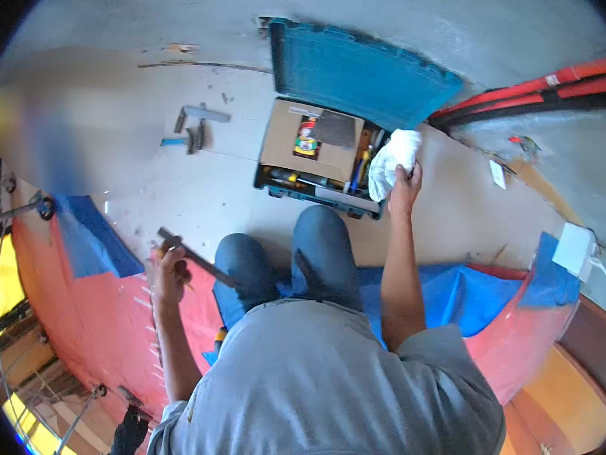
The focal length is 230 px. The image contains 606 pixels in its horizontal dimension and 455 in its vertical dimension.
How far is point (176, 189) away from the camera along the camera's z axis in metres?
0.770

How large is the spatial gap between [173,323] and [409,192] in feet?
1.906

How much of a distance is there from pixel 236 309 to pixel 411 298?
40.6 centimetres

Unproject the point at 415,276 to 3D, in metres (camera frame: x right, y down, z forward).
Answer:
(0.226, 0.099, 0.426)

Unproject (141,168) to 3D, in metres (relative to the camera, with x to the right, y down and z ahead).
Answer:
(-0.652, -0.236, 0.754)

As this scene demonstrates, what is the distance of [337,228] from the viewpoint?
662 mm

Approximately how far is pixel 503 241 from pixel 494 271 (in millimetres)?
143

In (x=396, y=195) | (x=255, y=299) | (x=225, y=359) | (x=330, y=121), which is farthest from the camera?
(x=330, y=121)

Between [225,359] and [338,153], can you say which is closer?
[225,359]

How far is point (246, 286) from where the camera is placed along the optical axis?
0.580m

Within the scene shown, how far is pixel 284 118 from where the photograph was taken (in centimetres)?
63.3

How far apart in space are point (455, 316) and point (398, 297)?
0.701 meters

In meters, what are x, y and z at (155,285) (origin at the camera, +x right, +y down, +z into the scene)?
(-0.292, 0.112, 0.384)

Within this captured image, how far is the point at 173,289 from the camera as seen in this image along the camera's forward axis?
0.398 metres

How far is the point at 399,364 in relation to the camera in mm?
221

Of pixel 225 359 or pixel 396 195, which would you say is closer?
pixel 225 359

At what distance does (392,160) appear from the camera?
0.542 m

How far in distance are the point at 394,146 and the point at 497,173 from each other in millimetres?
527

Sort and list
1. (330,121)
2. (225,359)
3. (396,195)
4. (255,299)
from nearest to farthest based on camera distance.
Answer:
(225,359) → (396,195) → (255,299) → (330,121)

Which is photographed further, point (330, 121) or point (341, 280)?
point (330, 121)

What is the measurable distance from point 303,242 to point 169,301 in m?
0.378

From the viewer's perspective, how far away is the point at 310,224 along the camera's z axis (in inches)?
26.41

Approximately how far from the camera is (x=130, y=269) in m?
0.841
